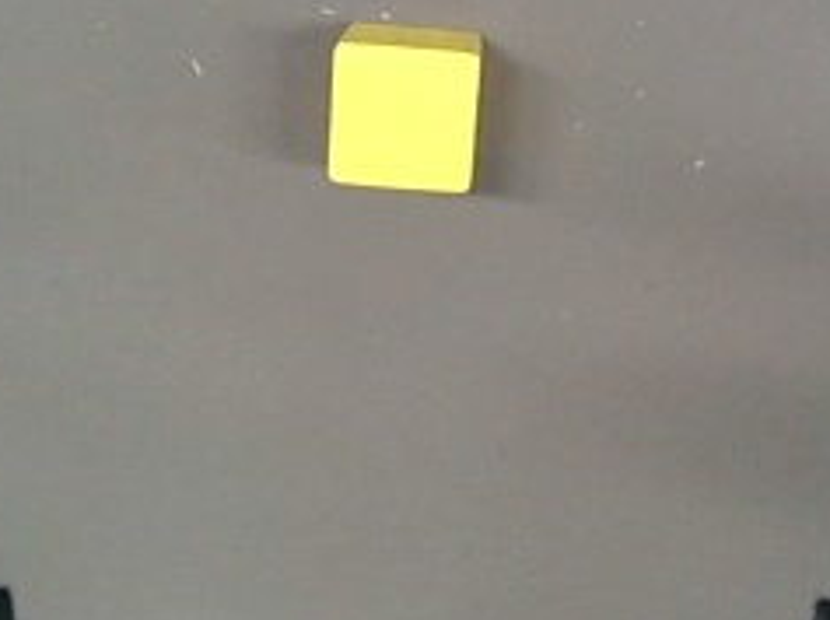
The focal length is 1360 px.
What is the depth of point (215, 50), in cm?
51.0
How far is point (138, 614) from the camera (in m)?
0.57
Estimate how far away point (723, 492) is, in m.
0.55
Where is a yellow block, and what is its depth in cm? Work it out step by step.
Position in the image: (404, 89)
Edge pixels: (399, 186), (409, 28)
Span in the image = √((409 - 399)² + (186 - 28)²) = 158 px
Real span ≈ 5.5 cm
Distance = focal length · real span / span in the image = 1360 · 5.5 / 158 = 47.3 cm
